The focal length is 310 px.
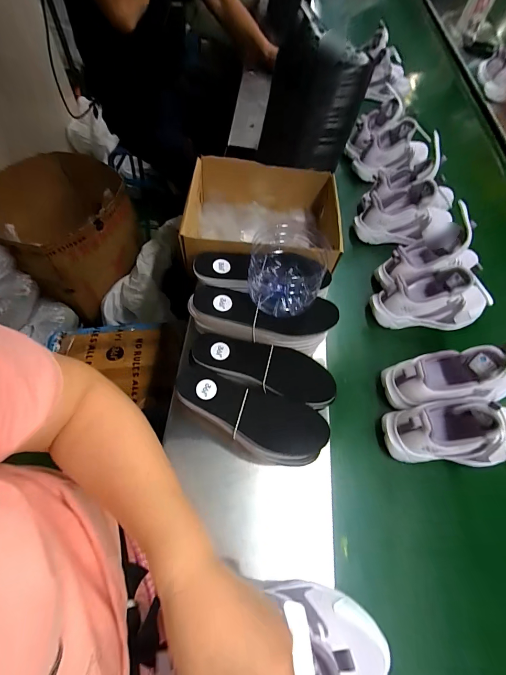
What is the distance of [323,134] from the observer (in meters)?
0.58

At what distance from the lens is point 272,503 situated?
413mm

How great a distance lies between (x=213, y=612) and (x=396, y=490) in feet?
1.23

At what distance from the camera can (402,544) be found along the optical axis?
1.414 feet

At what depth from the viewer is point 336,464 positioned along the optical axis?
1.602 ft

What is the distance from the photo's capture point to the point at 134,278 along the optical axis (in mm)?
1206

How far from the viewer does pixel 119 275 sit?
4.136 ft

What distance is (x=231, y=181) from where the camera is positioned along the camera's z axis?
2.041 feet

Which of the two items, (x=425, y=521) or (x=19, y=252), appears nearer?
(x=425, y=521)

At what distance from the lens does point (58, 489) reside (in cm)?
26.7

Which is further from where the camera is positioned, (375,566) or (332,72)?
(332,72)

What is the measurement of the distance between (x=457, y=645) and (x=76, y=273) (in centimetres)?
124.6

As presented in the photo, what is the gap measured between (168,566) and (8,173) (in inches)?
55.45

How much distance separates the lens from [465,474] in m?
0.48

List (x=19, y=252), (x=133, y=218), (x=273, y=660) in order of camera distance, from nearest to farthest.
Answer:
(x=273, y=660) → (x=19, y=252) → (x=133, y=218)

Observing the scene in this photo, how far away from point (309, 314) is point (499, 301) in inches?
26.71

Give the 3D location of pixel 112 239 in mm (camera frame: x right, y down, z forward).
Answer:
(-482, -338, 1081)

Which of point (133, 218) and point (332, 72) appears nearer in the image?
point (332, 72)

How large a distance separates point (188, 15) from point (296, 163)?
1.34 meters

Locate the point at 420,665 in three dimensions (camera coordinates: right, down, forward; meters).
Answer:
(0.188, 0.368, 0.352)

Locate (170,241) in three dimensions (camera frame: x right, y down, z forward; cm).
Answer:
(-32.9, -38.3, 125.3)

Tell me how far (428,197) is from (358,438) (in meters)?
0.49

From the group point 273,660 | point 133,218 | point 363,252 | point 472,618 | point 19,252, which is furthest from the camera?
point 133,218
